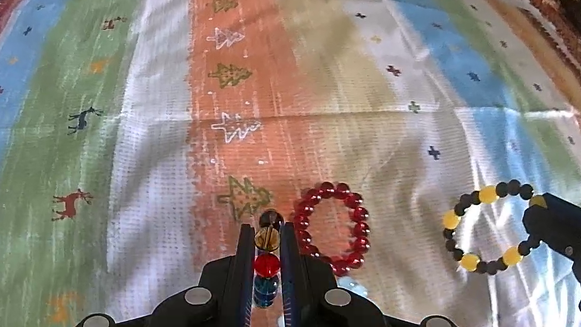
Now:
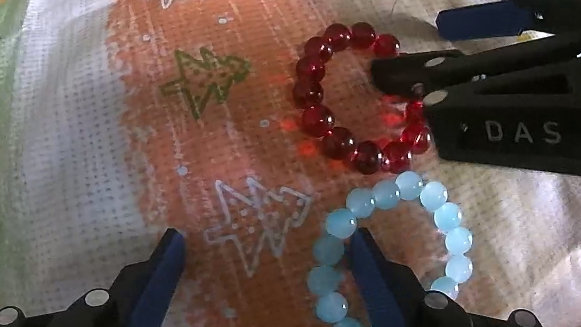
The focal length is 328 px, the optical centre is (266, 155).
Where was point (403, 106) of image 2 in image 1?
[354, 239]
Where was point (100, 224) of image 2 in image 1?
[168, 266]
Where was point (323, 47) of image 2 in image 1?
[315, 196]
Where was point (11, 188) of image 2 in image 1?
[105, 227]
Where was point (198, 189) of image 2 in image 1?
hidden
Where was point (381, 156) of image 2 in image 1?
[332, 265]
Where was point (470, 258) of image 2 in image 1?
out of view
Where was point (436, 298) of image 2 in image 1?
on the gripper
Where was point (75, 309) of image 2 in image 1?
[175, 304]
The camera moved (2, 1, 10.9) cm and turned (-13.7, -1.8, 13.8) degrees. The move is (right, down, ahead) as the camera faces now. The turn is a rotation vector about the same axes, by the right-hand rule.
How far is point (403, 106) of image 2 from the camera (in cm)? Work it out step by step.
Match in image 1: (354, 239)
Lens distortion: too large to triangulate
Depth by eye ≈ 13.8 cm
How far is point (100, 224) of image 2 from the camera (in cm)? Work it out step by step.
Match in image 1: (168, 266)
Lens distortion: too large to triangulate
Depth by eye ≈ 11.8 cm
